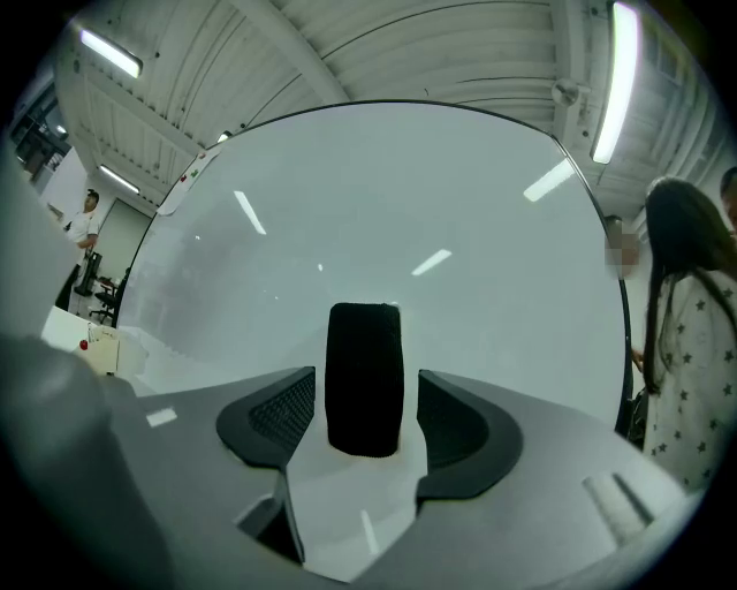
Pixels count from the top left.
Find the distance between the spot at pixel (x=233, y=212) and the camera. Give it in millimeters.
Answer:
209 millimeters
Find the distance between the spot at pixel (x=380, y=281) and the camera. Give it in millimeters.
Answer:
153 millimeters
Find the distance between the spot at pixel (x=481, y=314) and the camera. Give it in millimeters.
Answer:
134 millimeters
